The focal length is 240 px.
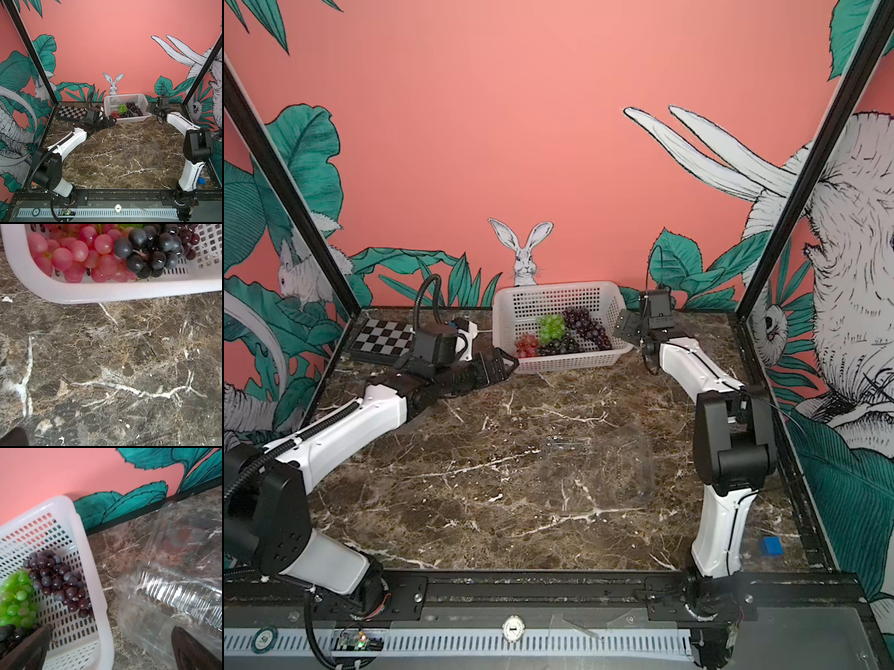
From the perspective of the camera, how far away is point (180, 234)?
31.2 cm

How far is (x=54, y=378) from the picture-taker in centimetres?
26.0

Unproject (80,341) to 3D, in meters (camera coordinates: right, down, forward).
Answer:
(-0.033, 0.005, 0.278)

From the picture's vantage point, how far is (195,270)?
0.366 m

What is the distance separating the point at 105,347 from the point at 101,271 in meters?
0.096

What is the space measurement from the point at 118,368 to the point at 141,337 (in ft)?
0.175

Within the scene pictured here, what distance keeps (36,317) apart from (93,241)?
9.4 centimetres

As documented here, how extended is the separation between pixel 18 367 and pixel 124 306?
0.143 metres

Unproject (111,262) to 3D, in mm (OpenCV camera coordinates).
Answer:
(1, -68, 230)

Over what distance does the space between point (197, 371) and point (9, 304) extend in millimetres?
284

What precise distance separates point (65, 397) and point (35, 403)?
3.0cm

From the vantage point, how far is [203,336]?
0.394 m

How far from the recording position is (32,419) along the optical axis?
0.807 feet

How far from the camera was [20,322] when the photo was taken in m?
0.247

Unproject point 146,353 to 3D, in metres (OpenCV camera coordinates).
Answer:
(0.050, 0.022, 0.325)

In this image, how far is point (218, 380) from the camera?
1.310 ft

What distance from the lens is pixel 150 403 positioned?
31.9 centimetres

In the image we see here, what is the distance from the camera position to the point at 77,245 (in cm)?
21.3
